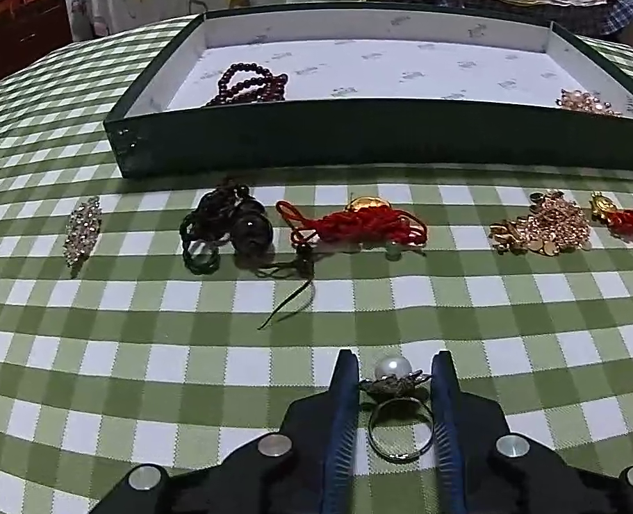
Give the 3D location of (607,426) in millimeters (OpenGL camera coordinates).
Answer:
(91, -56, -106)

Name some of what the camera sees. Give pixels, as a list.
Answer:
- pearl ring (395,405)

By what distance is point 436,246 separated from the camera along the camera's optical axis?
0.17m

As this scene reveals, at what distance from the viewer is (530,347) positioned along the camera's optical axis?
131 mm

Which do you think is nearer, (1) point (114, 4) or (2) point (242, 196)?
(2) point (242, 196)

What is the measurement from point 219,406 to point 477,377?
0.08 m

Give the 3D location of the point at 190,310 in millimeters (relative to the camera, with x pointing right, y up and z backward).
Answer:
(-47, -19, -152)

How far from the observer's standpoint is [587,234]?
0.542 feet

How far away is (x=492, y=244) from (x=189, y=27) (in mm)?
291

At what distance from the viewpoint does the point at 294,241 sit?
0.17 m

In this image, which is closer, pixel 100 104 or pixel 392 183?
pixel 392 183

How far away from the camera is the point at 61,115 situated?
0.942 feet

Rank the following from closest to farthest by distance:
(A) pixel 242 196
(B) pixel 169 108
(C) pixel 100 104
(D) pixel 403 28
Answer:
1. (A) pixel 242 196
2. (B) pixel 169 108
3. (C) pixel 100 104
4. (D) pixel 403 28

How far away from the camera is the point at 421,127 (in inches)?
7.53

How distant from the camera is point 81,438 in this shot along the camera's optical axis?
11.7cm

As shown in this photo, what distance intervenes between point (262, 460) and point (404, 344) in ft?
0.24

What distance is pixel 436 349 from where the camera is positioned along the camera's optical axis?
5.28 inches

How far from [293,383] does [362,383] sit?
0.02m
